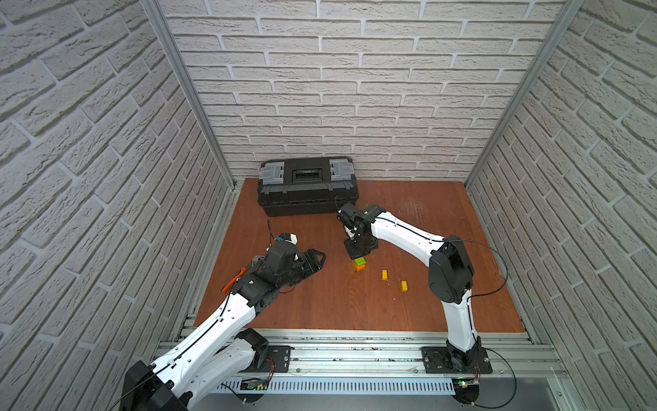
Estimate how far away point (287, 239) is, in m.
0.724
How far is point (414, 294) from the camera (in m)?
0.897
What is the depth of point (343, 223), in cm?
76.5
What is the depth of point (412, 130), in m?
1.048
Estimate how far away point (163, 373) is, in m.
0.407
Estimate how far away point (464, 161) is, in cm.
116.5
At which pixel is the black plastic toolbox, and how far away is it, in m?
(318, 184), 0.983 m
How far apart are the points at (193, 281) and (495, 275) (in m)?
1.152
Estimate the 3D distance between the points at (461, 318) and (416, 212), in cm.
59.4
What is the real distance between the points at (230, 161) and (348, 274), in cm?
75.8
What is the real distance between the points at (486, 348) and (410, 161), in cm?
78.2
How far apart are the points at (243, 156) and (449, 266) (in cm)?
98.8
